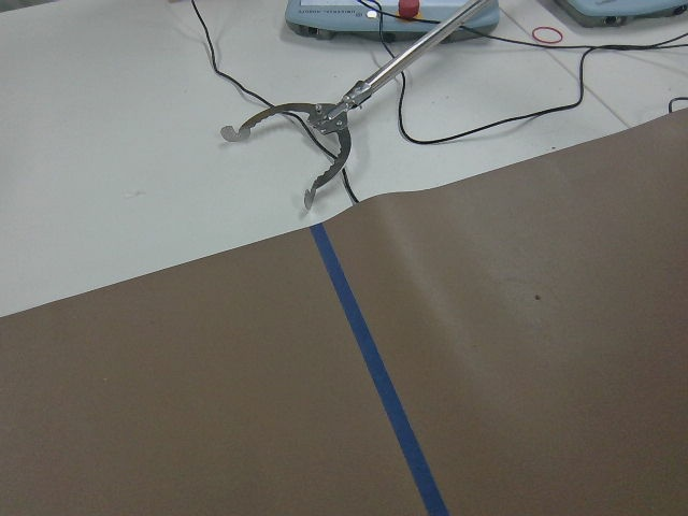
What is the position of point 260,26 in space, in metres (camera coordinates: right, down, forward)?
(-0.124, -0.348, 0.742)

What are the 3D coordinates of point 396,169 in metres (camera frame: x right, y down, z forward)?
(0.058, -0.103, 0.561)

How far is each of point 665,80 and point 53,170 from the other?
761 millimetres

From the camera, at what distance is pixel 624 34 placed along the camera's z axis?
0.696 metres

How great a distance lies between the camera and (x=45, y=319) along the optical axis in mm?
343

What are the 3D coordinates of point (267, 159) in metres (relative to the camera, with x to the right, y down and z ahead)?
(-0.089, -0.117, 0.576)

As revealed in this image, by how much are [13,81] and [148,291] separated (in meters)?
0.533

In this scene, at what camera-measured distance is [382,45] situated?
2.292ft

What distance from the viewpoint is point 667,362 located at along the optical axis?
0.305 metres

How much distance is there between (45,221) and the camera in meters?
0.532

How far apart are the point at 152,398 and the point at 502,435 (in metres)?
0.210

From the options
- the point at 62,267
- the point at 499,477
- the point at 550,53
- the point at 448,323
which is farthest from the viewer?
the point at 550,53

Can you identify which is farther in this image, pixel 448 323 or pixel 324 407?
pixel 448 323

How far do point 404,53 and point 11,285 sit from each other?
1.651 feet

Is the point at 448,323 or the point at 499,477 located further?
the point at 448,323

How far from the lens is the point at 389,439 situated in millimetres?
287

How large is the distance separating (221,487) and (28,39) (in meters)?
0.774

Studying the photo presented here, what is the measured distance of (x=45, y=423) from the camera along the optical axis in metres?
0.301

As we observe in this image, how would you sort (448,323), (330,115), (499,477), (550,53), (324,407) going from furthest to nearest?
(550,53)
(330,115)
(448,323)
(324,407)
(499,477)

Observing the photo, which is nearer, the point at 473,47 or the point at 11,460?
the point at 11,460

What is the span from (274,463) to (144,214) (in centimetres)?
34.6

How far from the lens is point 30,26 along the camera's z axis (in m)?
0.767

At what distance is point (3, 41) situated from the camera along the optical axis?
745mm
